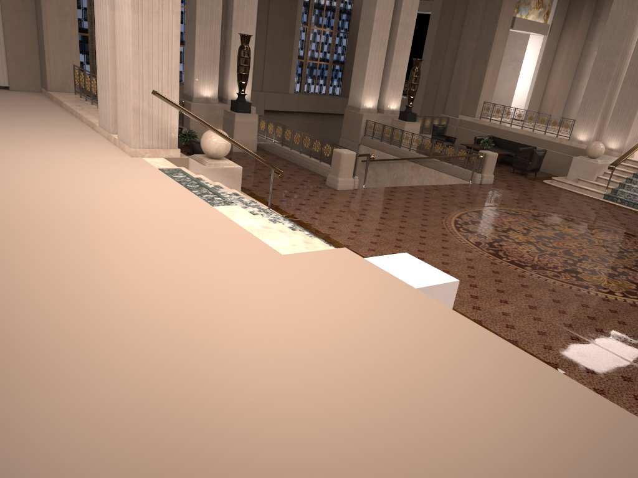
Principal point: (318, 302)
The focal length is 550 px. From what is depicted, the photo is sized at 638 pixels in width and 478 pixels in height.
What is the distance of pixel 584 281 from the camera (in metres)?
8.68

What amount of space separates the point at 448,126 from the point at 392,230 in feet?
41.4

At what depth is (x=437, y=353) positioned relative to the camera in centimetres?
389

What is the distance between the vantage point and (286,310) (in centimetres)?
419

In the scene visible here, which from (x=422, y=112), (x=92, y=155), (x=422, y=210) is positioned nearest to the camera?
(x=92, y=155)

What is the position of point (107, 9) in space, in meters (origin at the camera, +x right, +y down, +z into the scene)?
(-3.08, -4.28, 8.01)

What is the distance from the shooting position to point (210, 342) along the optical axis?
3.63 m

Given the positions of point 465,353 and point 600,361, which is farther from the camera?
point 600,361

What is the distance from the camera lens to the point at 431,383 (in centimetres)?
353

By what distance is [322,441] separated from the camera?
2.87 m

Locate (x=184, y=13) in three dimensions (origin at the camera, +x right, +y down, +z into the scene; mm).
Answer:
(-5028, -10817, 20556)

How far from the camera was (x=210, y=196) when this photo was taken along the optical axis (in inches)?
265

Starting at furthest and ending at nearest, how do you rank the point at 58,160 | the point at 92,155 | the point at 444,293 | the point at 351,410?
the point at 92,155 > the point at 58,160 > the point at 444,293 > the point at 351,410

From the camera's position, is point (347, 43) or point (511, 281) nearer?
point (511, 281)

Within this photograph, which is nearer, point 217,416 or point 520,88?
point 217,416

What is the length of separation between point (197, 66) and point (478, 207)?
26.8 feet

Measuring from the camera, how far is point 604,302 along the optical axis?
7956mm

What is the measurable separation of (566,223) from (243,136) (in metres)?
8.11

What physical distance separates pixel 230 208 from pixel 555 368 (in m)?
4.05

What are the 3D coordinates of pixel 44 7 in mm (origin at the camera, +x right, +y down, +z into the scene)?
(-5715, -6145, 11430)

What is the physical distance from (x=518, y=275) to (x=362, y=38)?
11986mm

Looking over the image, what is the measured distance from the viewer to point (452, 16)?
2032 cm

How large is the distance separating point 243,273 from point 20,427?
2.37 m
